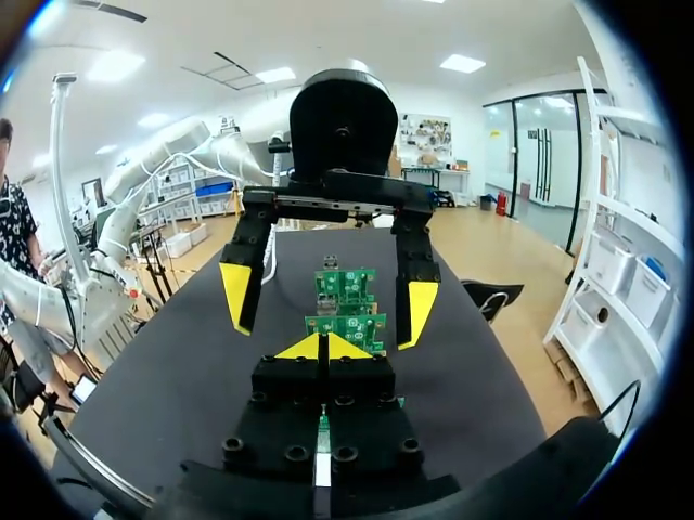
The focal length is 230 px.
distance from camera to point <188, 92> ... 2.81 m.
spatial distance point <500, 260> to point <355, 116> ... 2.54 m.
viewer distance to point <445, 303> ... 0.39 m.
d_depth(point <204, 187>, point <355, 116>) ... 4.05 m.
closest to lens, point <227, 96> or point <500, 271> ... Point <500, 271>.
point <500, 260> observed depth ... 1.94 m.
